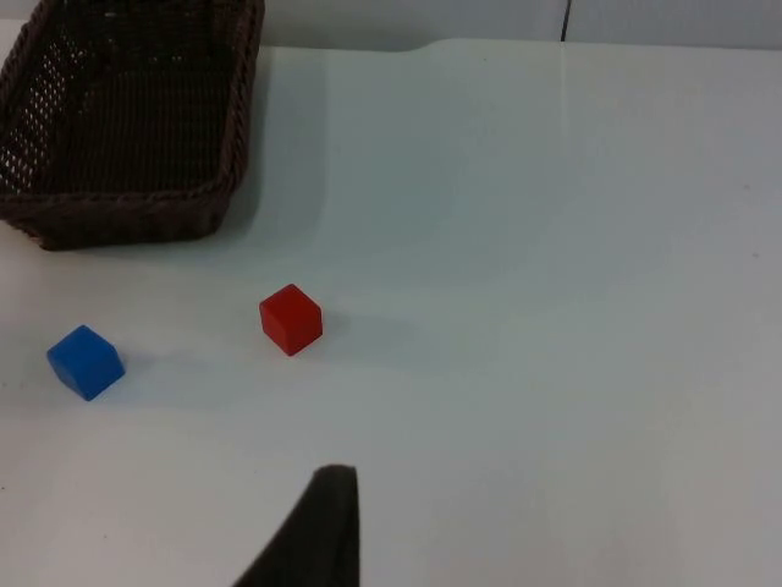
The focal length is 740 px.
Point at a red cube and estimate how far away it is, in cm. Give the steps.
Pixel: (291, 318)
Opposite edges: (269, 297), (313, 341)
Size in pixels = √((313 − 269)² + (341 − 297)²) = 62 px
Physical size ≈ 4.2 cm
Distance from the camera = focal length × physical size / size in pixels = 740 × 4.2 / 62 = 50.1 cm
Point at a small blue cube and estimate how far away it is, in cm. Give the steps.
Pixel: (86, 362)
Opposite edges: (66, 337), (106, 388)
Size in pixels = √((106 − 66)² + (388 − 337)²) = 65 px
Physical size ≈ 4.0 cm
Distance from the camera = focal length × physical size / size in pixels = 740 × 4.0 / 65 = 45.5 cm
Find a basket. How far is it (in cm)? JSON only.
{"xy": [124, 223], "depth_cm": 52.4}
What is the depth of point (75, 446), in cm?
45.1
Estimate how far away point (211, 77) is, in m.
0.70
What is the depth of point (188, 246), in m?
0.56
